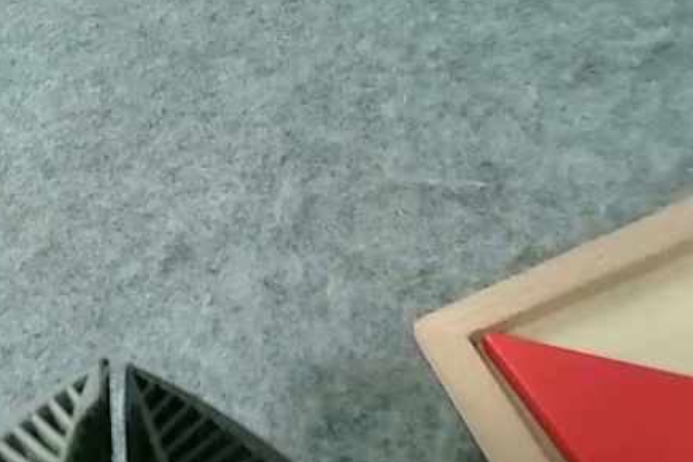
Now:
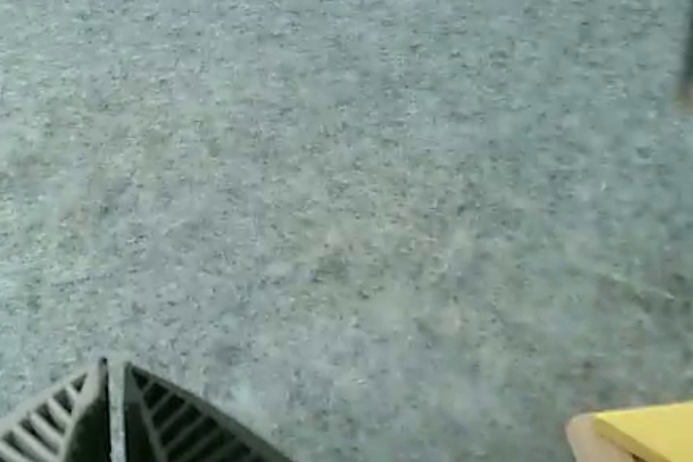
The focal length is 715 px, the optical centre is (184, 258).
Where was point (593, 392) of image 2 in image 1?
[433, 297]
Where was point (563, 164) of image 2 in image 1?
[366, 88]
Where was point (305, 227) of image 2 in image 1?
[147, 221]
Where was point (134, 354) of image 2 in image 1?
[12, 397]
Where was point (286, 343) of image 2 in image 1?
[150, 340]
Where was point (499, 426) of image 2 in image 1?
[357, 356]
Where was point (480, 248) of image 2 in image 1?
[309, 191]
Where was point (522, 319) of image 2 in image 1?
[357, 248]
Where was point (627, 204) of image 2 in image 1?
[430, 108]
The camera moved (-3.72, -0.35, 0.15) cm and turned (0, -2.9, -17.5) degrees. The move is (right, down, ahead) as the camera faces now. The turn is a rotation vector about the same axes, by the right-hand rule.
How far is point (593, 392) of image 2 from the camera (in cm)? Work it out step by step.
Same point in image 1: (433, 297)
Lens distortion: small
Corrected for the turn = (433, 297) rotated by (0, 2.9, 17.5) degrees = (450, 378)
Disparity in x = 450 − 593 = -143 px
Pixels from centre = 450 − 184 = 266 px
Depth = (focal length × move right − pixels from centre × move ahead) ÷ disparity = (715 × (-3.72) − 266 × 0.15) ÷ (-143) = (-2659.8 − 39.9) ÷ (-143) = -2699.7 ÷ (-143) = 18.9 cm
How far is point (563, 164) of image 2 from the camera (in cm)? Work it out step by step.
Same point in image 1: (366, 88)
Lens distortion: small
Corrected for the turn = (366, 88) rotated by (0, 2.9, 17.5) degrees = (448, 154)
Disparity in x = 448 − 563 = -115 px
Pixels from centre = 448 − 184 = 264 px
Depth = (focal length × move right − pixels from centre × move ahead) ÷ disparity = (715 × (-3.72) − 264 × 0.15) ÷ (-115) = (-2659.8 − 39.6) ÷ (-115) = -2699.4 ÷ (-115) = 23.5 cm
